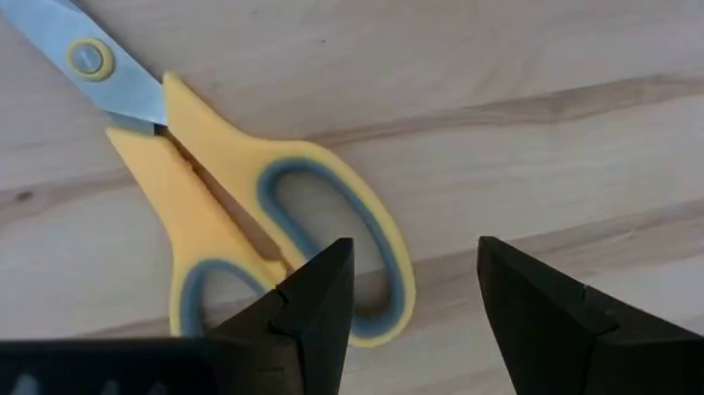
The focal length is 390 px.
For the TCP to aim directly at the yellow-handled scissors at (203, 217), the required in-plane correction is 6.0cm to the left and 0.7cm up.
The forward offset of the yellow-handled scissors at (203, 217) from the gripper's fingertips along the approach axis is 0.5cm.
